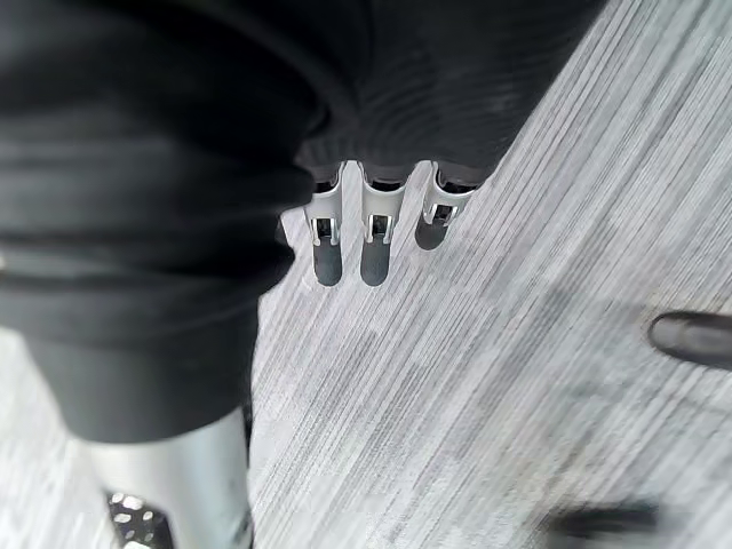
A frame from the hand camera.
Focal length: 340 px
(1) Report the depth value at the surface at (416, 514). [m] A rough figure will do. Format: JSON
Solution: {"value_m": 0.57}
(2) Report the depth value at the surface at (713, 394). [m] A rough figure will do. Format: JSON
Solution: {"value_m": 0.41}
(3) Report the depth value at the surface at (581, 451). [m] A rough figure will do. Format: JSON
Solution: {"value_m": 0.47}
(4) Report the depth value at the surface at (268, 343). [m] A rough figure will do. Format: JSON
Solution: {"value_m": 0.78}
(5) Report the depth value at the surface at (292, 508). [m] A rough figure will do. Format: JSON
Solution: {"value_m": 0.71}
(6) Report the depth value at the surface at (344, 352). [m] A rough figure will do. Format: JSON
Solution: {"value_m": 0.66}
